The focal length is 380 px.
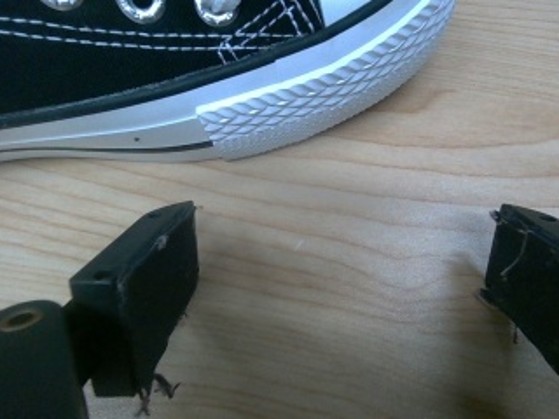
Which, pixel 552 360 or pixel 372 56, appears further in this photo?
pixel 372 56

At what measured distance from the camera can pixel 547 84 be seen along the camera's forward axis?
13.2 cm

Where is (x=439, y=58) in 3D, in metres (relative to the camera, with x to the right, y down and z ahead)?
(0.061, -0.058, 0.140)

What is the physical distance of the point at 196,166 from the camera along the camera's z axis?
12.3cm

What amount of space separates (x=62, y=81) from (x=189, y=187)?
4.3cm

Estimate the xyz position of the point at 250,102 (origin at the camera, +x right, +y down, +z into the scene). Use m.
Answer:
(-0.007, -0.027, 0.096)

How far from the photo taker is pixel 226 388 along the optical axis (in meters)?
0.093

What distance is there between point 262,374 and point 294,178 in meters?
0.057

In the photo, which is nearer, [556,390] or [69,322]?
[69,322]

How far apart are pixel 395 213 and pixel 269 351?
0.053 m

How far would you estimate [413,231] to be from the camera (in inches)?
4.28

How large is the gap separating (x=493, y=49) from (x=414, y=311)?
110 mm

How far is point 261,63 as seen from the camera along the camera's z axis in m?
0.091

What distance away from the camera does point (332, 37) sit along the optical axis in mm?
91

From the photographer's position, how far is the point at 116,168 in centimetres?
12.5

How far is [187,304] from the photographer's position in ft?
0.310

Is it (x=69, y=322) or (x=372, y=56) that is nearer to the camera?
(x=69, y=322)

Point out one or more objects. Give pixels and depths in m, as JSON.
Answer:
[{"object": "black-and-white canvas sneaker", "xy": [200, 79], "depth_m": 0.092}]
